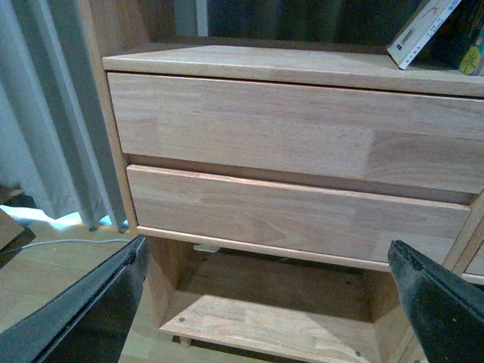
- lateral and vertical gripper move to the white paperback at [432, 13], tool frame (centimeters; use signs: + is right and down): (23, -7)
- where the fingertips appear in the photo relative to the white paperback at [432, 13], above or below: below
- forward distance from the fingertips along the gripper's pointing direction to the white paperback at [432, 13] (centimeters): 36
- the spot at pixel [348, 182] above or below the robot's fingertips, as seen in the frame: above
